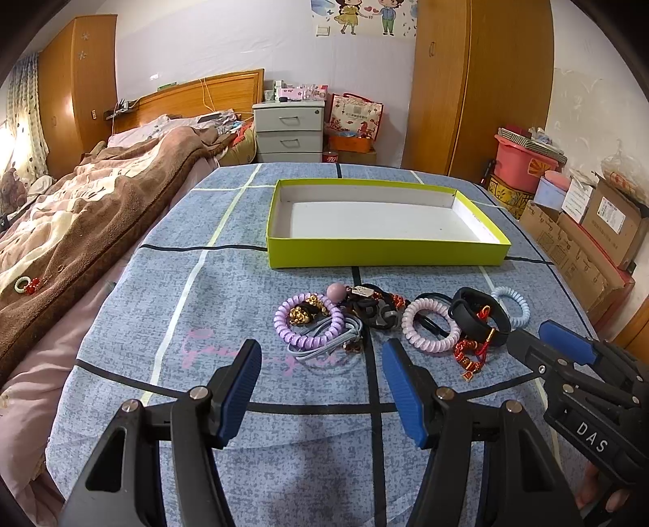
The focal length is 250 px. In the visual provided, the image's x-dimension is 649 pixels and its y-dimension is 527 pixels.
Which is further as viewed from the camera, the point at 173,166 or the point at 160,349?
the point at 173,166

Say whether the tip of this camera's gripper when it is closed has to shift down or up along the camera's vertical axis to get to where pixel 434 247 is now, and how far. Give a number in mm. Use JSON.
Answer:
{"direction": "up", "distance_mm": 66}

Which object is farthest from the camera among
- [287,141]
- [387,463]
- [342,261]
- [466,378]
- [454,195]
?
[287,141]

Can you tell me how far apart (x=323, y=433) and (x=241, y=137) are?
1.425 metres

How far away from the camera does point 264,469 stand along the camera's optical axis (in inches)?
4.30

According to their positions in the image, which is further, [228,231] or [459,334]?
[228,231]

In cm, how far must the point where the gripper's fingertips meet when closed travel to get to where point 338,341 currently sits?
4.0

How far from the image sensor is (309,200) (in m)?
0.336

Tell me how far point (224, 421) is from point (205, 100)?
2.004 m

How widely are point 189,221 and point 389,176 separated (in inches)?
13.84

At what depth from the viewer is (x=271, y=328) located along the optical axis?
0.188 meters

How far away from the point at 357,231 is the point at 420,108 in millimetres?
1494

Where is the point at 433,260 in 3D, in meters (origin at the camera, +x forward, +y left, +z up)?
(0.239, -0.116, 0.019)

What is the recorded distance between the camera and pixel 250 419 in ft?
0.429

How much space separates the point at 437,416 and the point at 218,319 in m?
0.174

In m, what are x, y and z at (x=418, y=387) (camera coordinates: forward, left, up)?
(0.079, -0.035, -0.039)

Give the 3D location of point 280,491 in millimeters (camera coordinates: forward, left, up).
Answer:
(99, 22, -117)

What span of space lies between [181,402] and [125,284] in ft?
0.697

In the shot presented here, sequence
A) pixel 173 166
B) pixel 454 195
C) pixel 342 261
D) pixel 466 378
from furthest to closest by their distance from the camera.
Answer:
pixel 173 166 → pixel 454 195 → pixel 342 261 → pixel 466 378

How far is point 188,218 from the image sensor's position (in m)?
0.300

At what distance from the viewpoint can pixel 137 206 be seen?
18.96 inches

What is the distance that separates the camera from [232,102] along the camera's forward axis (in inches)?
52.95

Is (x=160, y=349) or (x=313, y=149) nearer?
(x=160, y=349)

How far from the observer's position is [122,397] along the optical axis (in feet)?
0.407

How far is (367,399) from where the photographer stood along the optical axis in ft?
0.472

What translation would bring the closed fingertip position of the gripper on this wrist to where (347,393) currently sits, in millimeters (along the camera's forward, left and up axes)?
(16, -17, -38)

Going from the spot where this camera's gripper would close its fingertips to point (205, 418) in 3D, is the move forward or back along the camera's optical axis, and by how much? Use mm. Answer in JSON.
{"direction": "back", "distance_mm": 66}
